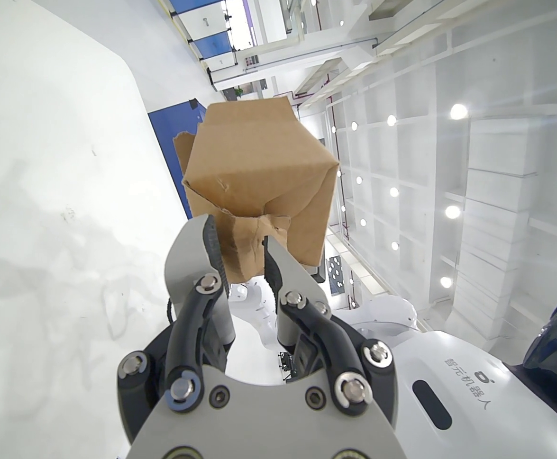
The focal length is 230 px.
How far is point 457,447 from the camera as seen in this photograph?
0.239 metres

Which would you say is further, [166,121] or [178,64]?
[178,64]

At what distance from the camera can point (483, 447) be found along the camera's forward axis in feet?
0.733

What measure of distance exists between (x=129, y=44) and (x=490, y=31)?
428.3 centimetres

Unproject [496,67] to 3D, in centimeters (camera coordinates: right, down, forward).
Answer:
(281.3, -209.3, 281.9)

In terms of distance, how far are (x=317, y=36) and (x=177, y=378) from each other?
6.289m

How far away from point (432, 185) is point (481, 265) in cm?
159.2

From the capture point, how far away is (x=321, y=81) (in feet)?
22.830

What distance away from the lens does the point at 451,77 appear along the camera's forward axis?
135.78 inches

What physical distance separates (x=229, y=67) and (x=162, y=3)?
2.200 m

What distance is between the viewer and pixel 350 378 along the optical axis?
0.061m

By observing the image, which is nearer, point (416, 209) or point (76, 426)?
point (76, 426)

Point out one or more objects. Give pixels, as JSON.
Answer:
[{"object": "carton", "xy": [260, 172]}]

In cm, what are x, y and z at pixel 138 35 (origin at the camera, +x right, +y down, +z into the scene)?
(-148.0, -206.8, 226.5)

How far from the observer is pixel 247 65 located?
5.213 metres

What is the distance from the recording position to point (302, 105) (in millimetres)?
6831

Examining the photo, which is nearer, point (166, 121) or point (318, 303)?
point (318, 303)

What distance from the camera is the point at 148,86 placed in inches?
89.25
